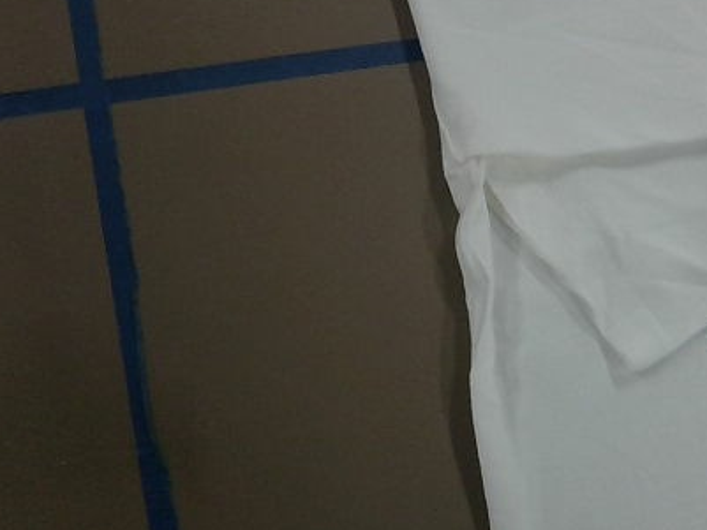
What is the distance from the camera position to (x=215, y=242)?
1.040 ft

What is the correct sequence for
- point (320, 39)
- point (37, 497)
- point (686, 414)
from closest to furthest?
1. point (37, 497)
2. point (686, 414)
3. point (320, 39)

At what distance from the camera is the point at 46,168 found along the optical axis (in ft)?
1.043

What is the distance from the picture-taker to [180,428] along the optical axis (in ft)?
0.991

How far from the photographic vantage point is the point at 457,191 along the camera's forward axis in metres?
0.324

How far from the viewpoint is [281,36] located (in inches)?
13.20

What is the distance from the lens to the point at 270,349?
310 mm

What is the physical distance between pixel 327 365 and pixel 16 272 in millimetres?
117

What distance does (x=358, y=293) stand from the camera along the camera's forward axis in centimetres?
31.6

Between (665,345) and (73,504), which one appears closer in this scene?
(73,504)

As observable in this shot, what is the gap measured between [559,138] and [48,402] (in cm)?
22.0

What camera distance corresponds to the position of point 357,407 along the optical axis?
12.12 inches

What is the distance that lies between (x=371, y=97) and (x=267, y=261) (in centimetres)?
7.9

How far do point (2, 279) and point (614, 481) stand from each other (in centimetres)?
23.9

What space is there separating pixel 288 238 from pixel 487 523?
5.19 inches

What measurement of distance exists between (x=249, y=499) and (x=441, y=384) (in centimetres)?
8.2

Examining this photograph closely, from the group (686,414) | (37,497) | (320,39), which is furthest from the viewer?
(320,39)

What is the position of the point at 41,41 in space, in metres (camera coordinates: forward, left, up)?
(0.328, 0.119, 0.086)

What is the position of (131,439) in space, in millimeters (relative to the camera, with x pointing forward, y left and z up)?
(300, 79, -62)

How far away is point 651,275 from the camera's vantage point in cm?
32.5

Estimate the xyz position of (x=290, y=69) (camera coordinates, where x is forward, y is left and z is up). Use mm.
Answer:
(332, 25, 78)

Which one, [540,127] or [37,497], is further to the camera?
[540,127]
